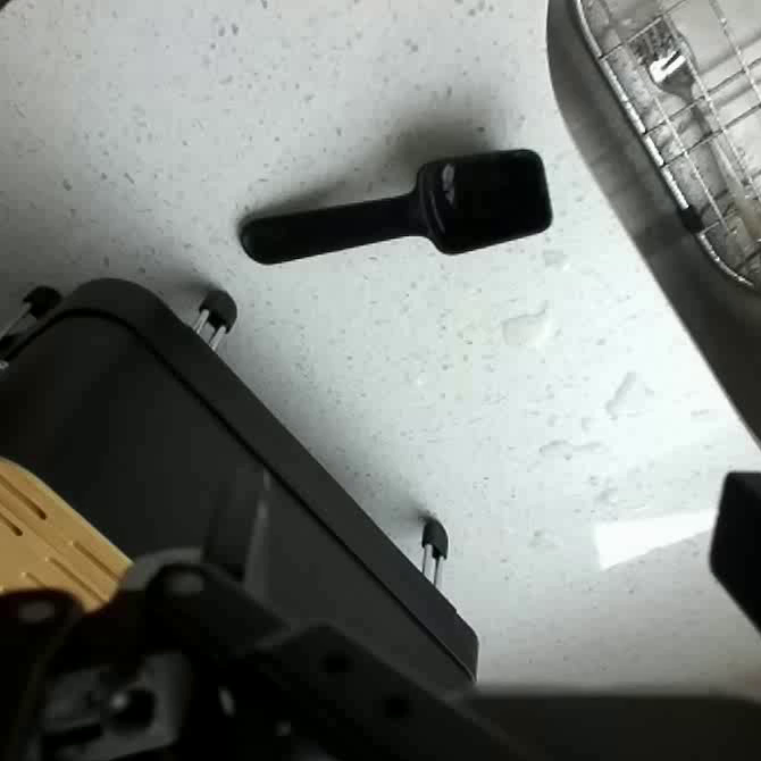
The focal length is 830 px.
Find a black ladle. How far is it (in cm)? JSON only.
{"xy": [476, 206], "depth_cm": 36.0}
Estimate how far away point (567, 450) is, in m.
0.464
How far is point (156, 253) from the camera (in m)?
0.427
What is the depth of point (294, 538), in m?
0.354
